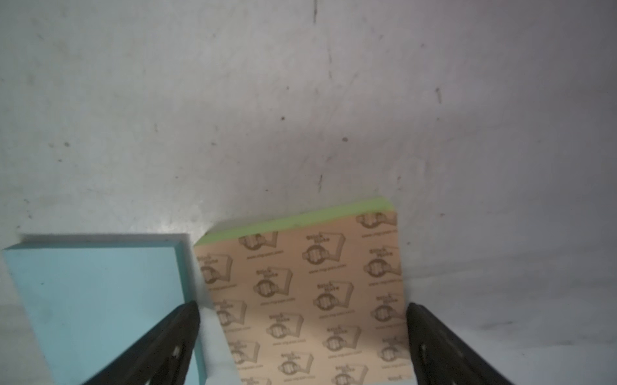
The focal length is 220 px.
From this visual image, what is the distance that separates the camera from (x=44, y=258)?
0.092 meters

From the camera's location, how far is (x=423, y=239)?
0.297ft

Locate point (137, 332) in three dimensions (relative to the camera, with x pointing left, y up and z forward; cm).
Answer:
(8.2, -6.3, 10.2)

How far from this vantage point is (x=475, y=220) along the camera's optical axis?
3.48 inches

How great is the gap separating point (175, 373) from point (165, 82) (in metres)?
0.099

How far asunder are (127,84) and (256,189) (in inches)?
2.26

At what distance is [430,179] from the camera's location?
8.4 centimetres

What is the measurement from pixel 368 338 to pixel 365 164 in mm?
68

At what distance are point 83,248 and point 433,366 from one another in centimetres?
14.7

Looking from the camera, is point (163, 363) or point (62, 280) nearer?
point (163, 363)

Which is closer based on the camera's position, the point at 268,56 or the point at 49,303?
the point at 268,56

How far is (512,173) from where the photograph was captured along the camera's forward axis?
84 millimetres

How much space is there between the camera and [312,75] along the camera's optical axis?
0.076 m

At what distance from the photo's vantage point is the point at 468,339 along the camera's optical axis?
102 millimetres

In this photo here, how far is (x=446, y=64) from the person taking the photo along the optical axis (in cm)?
7.5

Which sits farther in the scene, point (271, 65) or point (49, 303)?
point (49, 303)

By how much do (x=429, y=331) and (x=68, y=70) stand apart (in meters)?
0.156

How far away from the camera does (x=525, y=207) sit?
0.087 metres

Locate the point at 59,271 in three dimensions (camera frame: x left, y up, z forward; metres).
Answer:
(0.111, -0.033, 0.093)

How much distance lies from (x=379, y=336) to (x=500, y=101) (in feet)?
0.310

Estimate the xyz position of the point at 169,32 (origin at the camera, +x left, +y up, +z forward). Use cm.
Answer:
(4.7, 5.1, 7.2)
